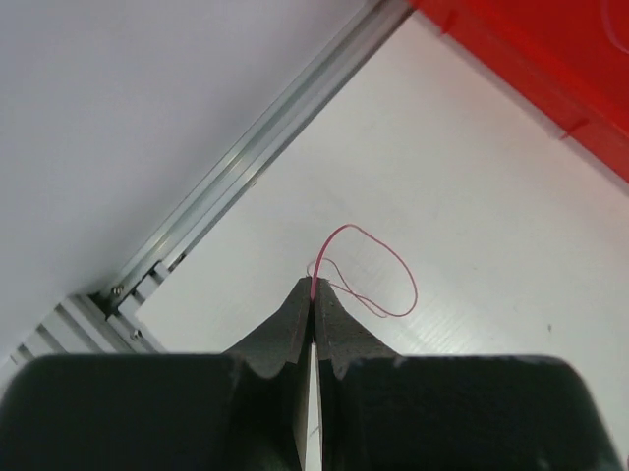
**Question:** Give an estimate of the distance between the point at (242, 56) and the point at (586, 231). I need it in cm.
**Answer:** Best guess: 33.8 cm.

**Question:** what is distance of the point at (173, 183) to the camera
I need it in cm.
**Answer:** I'd say 38.8 cm.

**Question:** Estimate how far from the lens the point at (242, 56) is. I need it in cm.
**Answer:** About 32.4 cm from the camera.

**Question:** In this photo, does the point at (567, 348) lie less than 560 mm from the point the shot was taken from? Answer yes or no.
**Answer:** Yes.

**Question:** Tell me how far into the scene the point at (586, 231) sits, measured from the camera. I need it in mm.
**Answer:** It's roughly 342 mm from the lens.

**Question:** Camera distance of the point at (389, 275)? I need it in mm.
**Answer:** The depth is 361 mm.

